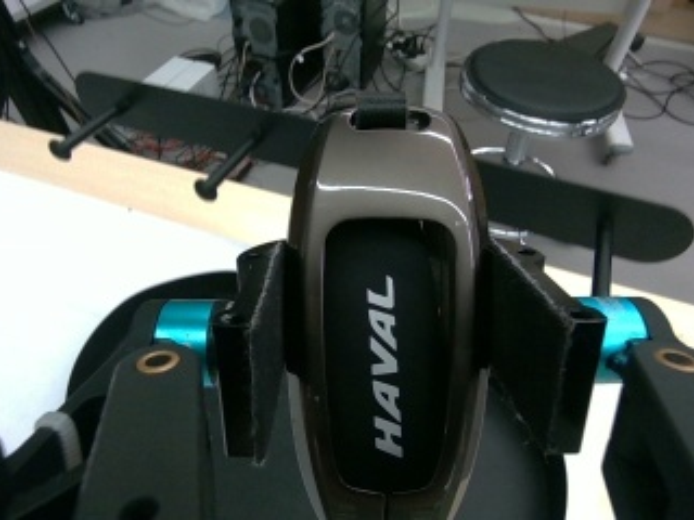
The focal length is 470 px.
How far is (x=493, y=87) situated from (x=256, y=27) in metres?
0.904

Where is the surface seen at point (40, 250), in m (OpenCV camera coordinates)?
(-0.256, -0.008, 0.384)

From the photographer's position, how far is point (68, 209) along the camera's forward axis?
41.6 cm

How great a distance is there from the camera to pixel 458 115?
1772 millimetres

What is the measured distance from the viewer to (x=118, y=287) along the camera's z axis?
360 millimetres

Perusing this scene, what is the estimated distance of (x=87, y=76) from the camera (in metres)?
0.202

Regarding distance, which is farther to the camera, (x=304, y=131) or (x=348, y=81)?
(x=348, y=81)

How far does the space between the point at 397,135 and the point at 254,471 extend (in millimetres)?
246

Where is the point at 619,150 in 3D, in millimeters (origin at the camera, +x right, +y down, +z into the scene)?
(893, -360, 1562)

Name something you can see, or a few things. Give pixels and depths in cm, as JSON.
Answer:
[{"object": "round black stool", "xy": [541, 89], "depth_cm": 92.0}]

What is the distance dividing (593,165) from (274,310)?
180.3 cm

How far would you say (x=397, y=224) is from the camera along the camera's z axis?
8.6cm

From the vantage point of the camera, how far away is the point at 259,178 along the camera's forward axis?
155.6 centimetres

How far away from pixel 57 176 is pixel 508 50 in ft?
3.006

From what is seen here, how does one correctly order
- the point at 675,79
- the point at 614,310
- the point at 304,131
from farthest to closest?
the point at 675,79 > the point at 304,131 > the point at 614,310

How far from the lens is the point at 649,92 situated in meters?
1.945

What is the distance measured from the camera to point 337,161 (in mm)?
90

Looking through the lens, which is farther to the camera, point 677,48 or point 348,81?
point 677,48
